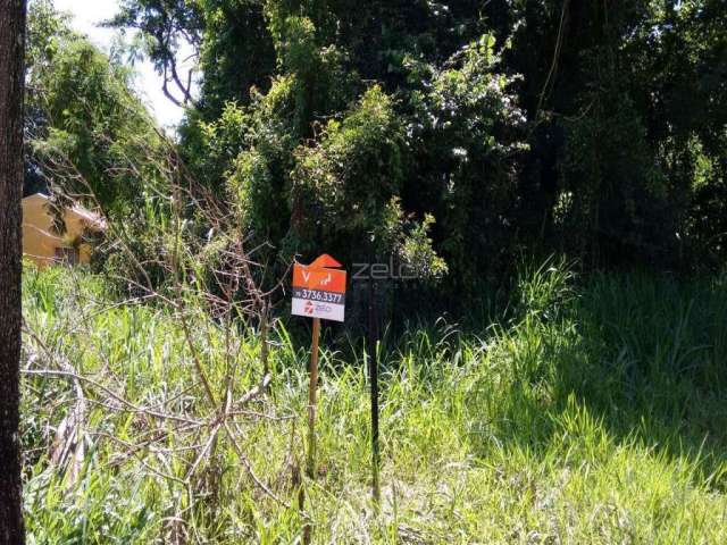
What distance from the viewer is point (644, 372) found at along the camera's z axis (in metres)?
6.20

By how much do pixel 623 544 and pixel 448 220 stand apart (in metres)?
3.85

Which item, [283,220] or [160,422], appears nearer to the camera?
[160,422]

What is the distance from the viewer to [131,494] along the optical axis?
146 inches

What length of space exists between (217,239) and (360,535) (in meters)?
3.29

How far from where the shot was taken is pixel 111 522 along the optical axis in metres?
3.51

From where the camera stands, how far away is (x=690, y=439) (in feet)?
16.3

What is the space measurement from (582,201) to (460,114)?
6.22ft

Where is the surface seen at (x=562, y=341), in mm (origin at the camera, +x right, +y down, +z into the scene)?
(1676, 578, 6207)

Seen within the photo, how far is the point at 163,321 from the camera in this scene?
5867mm

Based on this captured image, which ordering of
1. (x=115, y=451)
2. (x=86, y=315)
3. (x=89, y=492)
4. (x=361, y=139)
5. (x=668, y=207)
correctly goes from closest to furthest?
(x=89, y=492), (x=115, y=451), (x=86, y=315), (x=361, y=139), (x=668, y=207)

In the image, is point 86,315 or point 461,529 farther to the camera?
point 86,315

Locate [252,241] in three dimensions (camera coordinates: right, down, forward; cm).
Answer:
(-110, -31, 733)

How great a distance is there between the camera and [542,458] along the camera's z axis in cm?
457

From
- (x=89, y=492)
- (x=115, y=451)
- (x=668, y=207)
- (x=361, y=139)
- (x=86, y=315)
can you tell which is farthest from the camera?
(x=668, y=207)

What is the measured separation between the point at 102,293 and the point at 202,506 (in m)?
3.73

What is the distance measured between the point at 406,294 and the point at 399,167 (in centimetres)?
117

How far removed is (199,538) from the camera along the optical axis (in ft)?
12.0

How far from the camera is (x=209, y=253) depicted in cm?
598

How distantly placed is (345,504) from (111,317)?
293cm

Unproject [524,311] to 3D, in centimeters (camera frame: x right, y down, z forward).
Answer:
(146, 36, 673)

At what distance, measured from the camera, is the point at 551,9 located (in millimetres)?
8398

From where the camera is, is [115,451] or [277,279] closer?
[115,451]
